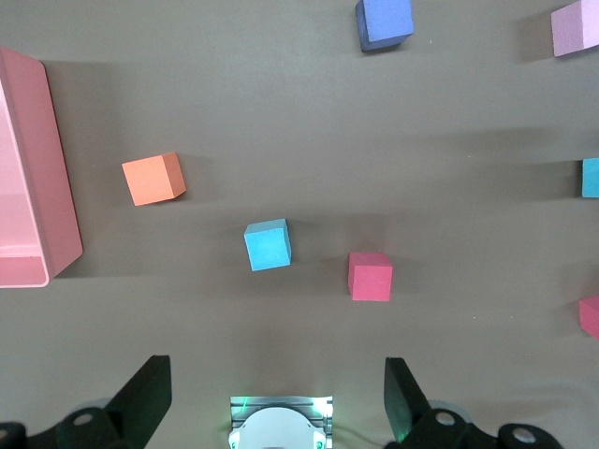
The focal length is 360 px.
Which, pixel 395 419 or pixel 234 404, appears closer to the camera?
pixel 395 419

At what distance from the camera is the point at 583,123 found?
21.73 inches

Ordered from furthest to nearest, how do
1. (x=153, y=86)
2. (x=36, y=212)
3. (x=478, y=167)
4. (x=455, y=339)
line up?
(x=455, y=339)
(x=478, y=167)
(x=153, y=86)
(x=36, y=212)

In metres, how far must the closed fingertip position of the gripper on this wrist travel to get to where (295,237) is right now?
0.438

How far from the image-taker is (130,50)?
1.701 feet

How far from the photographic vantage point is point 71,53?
1.702 ft

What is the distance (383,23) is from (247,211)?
328mm

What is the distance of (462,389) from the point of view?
0.686 metres

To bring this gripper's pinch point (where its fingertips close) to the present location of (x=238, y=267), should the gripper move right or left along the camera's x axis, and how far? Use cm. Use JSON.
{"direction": "left", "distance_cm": 9.8}

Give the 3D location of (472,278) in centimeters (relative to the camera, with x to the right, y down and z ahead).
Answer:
(29.3, 8.6, 62.3)

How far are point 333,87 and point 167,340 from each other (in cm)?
51.6

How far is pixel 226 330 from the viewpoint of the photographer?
0.647 m

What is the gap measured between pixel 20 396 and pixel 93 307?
0.251 meters

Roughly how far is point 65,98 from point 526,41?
0.681m

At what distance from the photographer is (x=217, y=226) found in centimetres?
59.3

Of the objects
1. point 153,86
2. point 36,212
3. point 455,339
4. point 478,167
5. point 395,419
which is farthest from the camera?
point 455,339

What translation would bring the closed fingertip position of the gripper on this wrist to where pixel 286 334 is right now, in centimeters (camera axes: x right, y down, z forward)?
(-1.8, 12.8, 48.5)

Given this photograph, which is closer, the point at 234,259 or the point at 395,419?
the point at 395,419

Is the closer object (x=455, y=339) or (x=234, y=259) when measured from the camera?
(x=234, y=259)

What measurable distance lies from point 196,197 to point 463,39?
464mm

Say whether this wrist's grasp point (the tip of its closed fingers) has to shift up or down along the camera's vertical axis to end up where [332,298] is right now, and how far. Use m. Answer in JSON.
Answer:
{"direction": "down", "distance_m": 0.060}

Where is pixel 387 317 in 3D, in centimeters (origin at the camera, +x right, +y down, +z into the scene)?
(15.1, 15.8, 64.2)

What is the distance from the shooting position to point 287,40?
51.7 centimetres

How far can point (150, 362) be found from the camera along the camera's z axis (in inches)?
5.54

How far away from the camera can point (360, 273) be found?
55.3 centimetres

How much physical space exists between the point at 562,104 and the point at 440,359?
469 millimetres

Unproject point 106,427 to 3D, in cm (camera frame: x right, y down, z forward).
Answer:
(-5.4, 5.5, 10.0)
